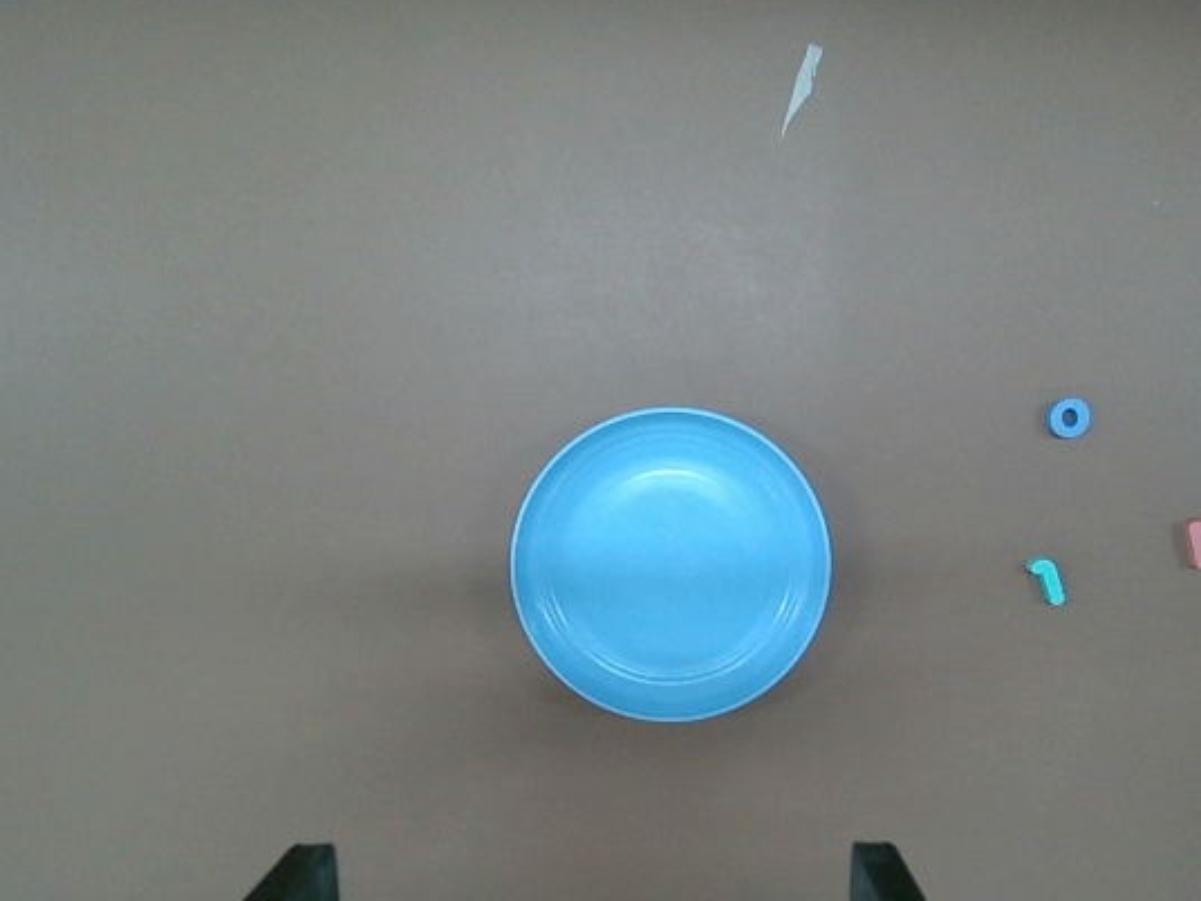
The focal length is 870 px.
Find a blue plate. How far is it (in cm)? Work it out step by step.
Location: (673, 536)
Edges: (511, 564), (830, 564)
Size in pixels = 830 - 511 = 319 px
Physical size ≈ 19.7 cm
Distance from the camera = focal length * physical size / size in pixels = 870 * 19.7 / 319 = 53.7 cm
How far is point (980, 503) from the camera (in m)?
0.555
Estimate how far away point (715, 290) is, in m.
0.534
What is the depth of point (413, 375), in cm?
54.2
